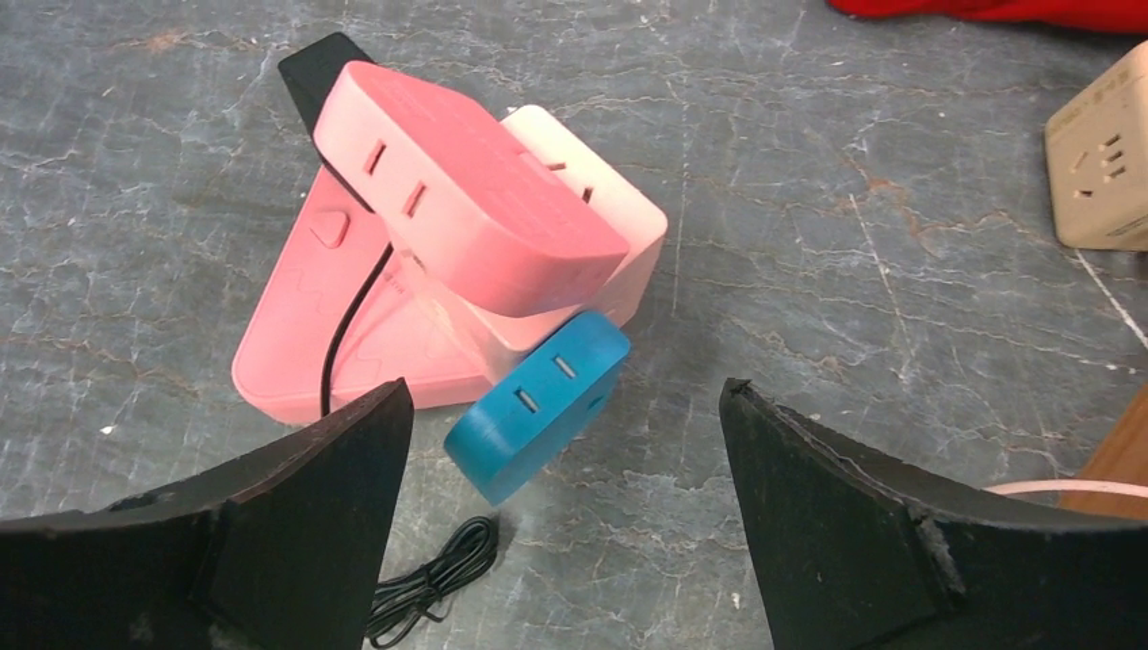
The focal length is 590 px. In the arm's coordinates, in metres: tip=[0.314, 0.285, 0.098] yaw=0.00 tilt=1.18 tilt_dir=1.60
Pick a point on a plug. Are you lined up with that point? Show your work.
Plug: at (520, 425)
Going straight down, the gripper lands at: (564, 392)
Error right in the picture ≈ -0.010 m
Error up in the picture ≈ -0.010 m
Picture right, in the arm's axes = (cos(yaw), sin(yaw)) = (cos(0.00), sin(0.00)) = (1.000, 0.000)
Picture up, in the arm's axes = (-sin(yaw), cos(yaw)) = (0.000, 1.000)
Move = error right × picture right + error up × picture up = -0.010 × (1.000, 0.000) + (-0.010) × (0.000, 1.000) = (-0.010, -0.010) m
New position = tip + move = (0.314, 0.285) + (-0.010, -0.010) = (0.304, 0.275) m
Length of the move = √((-0.010)² + (-0.010)²) = 0.014 m
Lined up (within 0.02 m)? 0.014 < 0.02, so yes
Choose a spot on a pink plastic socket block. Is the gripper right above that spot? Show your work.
Pink plastic socket block: at (504, 236)
Going straight down, the gripper lands at: (564, 392)
Error right in the picture ≈ -0.006 m
Error up in the picture ≈ 0.017 m
Picture right, in the arm's axes = (cos(yaw), sin(yaw)) = (cos(0.00), sin(0.00)) = (1.000, 0.000)
Picture up, in the arm's axes = (-sin(yaw), cos(yaw)) = (0.000, 1.000)
Move = error right × picture right + error up × picture up = -0.006 × (1.000, 0.000) + 0.017 × (0.000, 1.000) = (-0.006, 0.017) m
New position = tip + move = (0.314, 0.285) + (-0.006, 0.017) = (0.308, 0.302) m
Length of the move = √((-0.006)² + 0.017²) = 0.018 m
Lined up (within 0.02 m)? 0.018 < 0.02, so yes
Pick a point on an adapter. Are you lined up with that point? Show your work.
Adapter: at (1098, 129)
Going straight down, the gripper lands at: (564, 392)
Error right in the picture ≈ 0.193 m
Error up in the picture ≈ 0.103 m
Picture right, in the arm's axes = (cos(yaw), sin(yaw)) = (cos(0.00), sin(0.00)) = (1.000, 0.000)
Picture up, in the arm's axes = (-sin(yaw), cos(yaw)) = (0.000, 1.000)
Move = error right × picture right + error up × picture up = 0.193 × (1.000, 0.000) + 0.103 × (0.000, 1.000) = (0.193, 0.103) m
New position = tip + move = (0.314, 0.285) + (0.193, 0.103) = (0.507, 0.388) m
Length of the move = √(0.193² + 0.103²) = 0.219 m
Lined up (within 0.02 m)? 0.219 ≥ 0.02, so no
